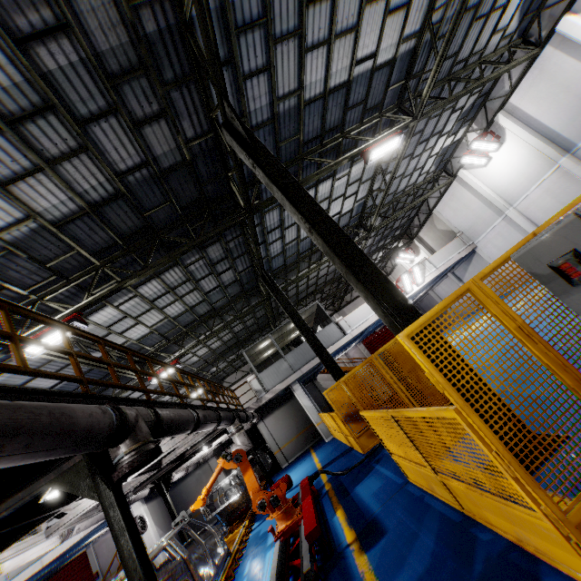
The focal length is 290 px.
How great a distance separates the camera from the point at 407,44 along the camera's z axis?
9.48m

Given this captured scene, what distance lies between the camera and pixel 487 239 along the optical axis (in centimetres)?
2022

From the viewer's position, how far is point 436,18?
934cm

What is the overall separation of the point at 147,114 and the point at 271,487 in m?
9.24

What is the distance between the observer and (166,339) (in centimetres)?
1530

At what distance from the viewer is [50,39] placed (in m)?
4.78

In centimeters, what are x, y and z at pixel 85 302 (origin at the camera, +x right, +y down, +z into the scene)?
(-592, 35, 840)

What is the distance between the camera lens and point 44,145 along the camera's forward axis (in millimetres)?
5832

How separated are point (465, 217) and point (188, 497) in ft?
87.8

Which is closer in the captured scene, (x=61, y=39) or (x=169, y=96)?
(x=61, y=39)

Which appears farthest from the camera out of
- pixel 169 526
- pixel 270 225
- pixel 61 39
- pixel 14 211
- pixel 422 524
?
pixel 169 526

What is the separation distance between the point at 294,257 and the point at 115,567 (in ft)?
96.7

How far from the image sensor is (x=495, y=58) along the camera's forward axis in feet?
43.6

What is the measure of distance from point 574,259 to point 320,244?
12.0 ft

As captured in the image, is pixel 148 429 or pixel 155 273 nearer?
pixel 148 429

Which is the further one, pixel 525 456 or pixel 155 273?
pixel 155 273

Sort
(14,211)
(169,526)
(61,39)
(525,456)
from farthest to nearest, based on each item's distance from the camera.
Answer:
(169,526) → (14,211) → (61,39) → (525,456)

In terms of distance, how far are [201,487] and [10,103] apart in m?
21.4

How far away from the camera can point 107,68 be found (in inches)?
216

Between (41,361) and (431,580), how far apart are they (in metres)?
13.3

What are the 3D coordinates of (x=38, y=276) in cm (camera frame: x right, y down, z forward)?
(-697, -39, 804)

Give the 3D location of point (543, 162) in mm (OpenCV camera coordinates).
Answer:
(13102, -6610, 15055)

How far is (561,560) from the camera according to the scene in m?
2.38
